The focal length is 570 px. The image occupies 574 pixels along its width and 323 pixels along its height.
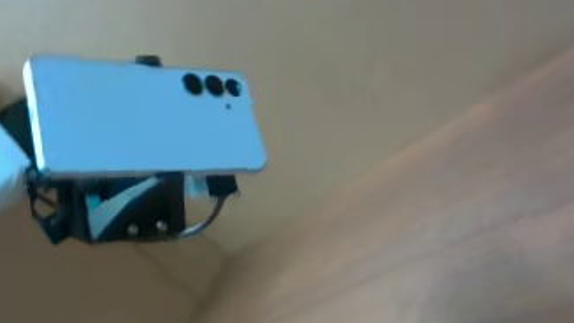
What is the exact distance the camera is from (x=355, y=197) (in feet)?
2.675

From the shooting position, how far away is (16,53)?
0.980 meters

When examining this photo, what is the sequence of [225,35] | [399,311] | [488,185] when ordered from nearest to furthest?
[399,311] < [488,185] < [225,35]

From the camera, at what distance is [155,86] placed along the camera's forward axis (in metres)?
0.334

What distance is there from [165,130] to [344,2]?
1.356 ft

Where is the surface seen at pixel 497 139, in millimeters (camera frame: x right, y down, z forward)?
(205, -21, 614)

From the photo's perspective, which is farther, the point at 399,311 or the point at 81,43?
the point at 81,43

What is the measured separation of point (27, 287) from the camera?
0.960m

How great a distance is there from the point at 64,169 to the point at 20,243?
815 mm

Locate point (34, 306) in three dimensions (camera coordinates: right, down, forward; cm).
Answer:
(-45.3, 26.0, 95.2)

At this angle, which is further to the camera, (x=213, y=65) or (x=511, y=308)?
(x=213, y=65)

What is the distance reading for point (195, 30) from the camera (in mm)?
792

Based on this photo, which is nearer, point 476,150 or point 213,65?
point 476,150

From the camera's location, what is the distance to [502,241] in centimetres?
48.7

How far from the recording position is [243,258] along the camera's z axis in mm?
1062

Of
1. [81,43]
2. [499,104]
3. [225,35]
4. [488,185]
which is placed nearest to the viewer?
[488,185]

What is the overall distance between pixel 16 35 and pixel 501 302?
0.867 m

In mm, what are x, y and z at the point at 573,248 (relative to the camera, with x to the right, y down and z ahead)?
(190, 60, 420)

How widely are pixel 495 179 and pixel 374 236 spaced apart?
0.167 m

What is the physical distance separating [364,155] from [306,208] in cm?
16.8

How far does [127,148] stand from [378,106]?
50.9 centimetres

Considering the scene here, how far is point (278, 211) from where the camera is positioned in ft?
3.292

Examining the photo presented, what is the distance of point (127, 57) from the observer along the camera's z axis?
87.6 centimetres
